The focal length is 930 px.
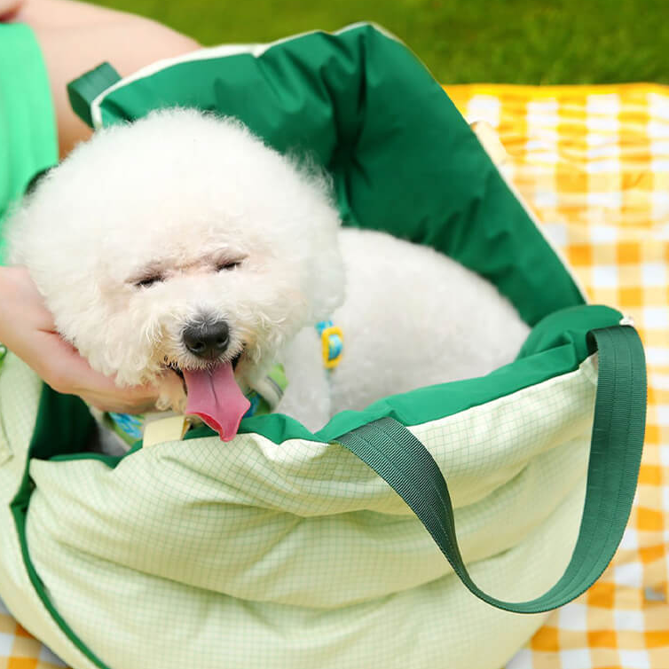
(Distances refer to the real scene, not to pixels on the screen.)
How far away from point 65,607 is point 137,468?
0.61ft

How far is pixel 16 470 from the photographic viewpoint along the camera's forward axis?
3.32 feet

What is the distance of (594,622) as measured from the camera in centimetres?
108

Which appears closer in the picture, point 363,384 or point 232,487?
point 232,487

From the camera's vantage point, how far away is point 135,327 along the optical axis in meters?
0.77

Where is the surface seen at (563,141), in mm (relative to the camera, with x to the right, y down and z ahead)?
(371, -312, 1533)

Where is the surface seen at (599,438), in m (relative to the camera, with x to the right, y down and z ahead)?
(0.26, 0.10, 0.91)

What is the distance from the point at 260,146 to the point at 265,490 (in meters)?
0.32

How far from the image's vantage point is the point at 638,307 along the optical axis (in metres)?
1.39

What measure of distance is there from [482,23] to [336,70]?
1.06 metres

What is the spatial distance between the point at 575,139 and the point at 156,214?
966 mm

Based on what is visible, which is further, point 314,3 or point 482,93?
point 314,3

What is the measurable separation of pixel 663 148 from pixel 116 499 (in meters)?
1.06

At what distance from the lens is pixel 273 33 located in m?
2.12

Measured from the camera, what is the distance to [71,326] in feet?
2.65

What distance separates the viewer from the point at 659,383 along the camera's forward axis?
1.30m

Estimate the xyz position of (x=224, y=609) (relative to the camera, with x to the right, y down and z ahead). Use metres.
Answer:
(-0.11, 0.29, 0.95)

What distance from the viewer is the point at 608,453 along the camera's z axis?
0.91 meters

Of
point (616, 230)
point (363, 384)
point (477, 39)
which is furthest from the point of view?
point (477, 39)

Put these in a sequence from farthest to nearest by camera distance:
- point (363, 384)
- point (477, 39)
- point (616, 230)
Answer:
point (477, 39)
point (616, 230)
point (363, 384)

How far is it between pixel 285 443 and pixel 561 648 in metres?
0.46

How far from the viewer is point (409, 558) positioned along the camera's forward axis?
0.94 metres

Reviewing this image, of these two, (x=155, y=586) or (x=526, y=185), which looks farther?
(x=526, y=185)
